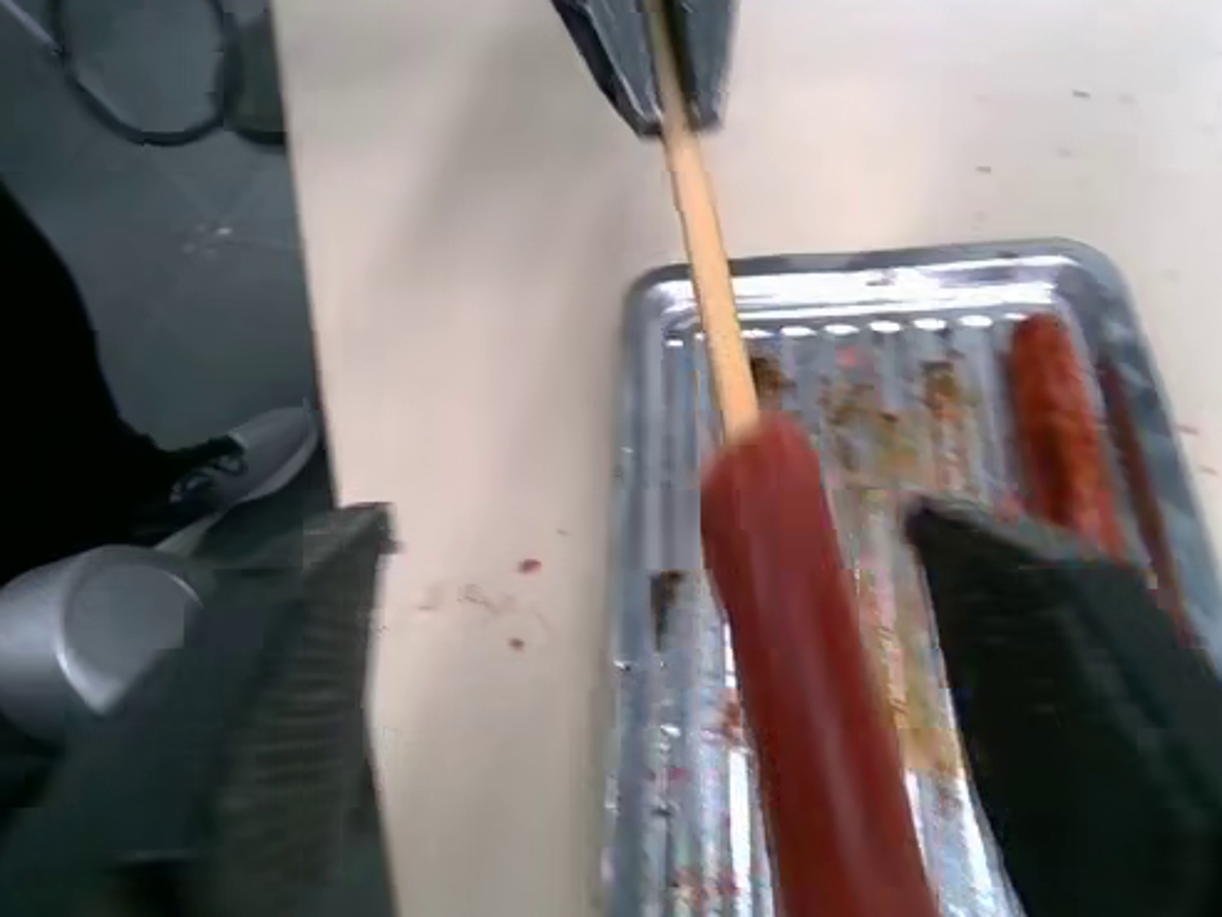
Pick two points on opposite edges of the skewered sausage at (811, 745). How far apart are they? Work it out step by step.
Actual size ≈ 1.4 cm
Opposite edges: (758, 760), (885, 725)
Size in the image = √((885 − 758)² + (760 − 725)²) = 132 px
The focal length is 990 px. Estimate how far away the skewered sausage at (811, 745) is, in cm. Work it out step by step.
Distance = focal length × actual size / size in the image = 990 × 1.4 / 132 = 10.5 cm
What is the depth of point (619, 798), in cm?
21.8
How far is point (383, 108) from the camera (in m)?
0.36
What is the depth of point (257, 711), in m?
0.06
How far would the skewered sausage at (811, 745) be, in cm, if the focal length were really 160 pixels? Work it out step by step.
Distance = focal length × actual size / size in the image = 160 × 1.4 / 132 = 1.7 cm
